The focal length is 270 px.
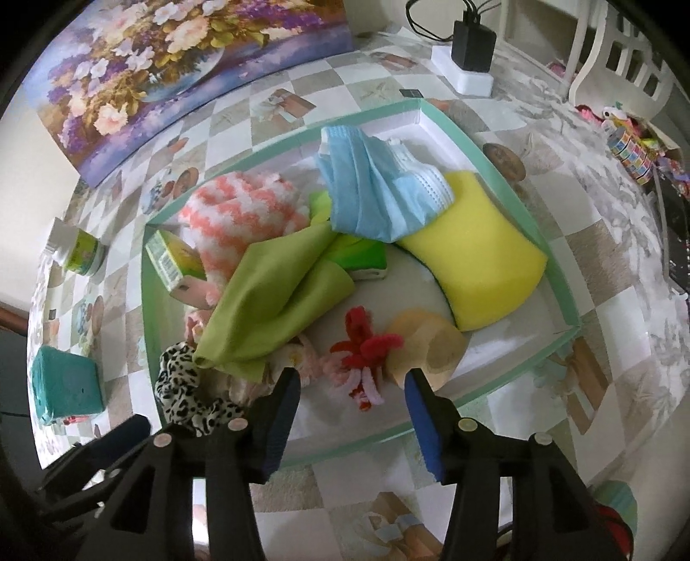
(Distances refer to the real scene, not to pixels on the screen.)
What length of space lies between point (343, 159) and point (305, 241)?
0.169 ft

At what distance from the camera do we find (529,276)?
0.431ft

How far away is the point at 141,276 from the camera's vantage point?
0.580 feet

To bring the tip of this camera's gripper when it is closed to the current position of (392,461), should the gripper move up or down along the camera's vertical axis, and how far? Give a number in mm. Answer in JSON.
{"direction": "down", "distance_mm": 63}

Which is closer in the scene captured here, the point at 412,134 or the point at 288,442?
the point at 288,442

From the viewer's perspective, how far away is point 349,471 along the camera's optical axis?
14.7 cm

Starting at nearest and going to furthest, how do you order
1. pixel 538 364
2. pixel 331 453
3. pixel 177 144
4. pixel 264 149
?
pixel 331 453
pixel 538 364
pixel 264 149
pixel 177 144

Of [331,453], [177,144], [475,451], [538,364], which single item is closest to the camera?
[475,451]

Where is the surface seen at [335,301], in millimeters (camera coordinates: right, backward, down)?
(-8, -154, -1)

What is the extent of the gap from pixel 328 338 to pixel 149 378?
0.180 metres

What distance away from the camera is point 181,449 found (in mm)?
62

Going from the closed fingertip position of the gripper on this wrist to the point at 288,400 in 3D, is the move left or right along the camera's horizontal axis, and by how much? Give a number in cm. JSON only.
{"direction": "left", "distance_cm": 2.6}

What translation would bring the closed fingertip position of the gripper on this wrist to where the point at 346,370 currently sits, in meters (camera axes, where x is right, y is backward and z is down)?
(-0.003, -0.013, 0.000)

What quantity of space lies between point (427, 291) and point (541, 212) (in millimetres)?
134

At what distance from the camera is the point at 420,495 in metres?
0.134

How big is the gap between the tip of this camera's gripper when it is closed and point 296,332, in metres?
0.040

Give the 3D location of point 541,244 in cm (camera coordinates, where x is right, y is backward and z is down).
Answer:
(12.8, -14.1, -4.0)

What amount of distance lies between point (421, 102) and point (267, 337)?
0.235 m

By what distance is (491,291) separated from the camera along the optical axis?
0.441ft

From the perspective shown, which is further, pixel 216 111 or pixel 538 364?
pixel 216 111

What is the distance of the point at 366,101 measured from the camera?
0.229 m

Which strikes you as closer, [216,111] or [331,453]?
[331,453]

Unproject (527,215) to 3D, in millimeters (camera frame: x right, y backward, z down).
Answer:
(121, -144, -61)

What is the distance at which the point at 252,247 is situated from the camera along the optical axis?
155 millimetres

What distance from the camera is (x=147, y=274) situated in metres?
0.184

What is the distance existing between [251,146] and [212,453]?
28.4cm

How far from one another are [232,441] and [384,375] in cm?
10.1
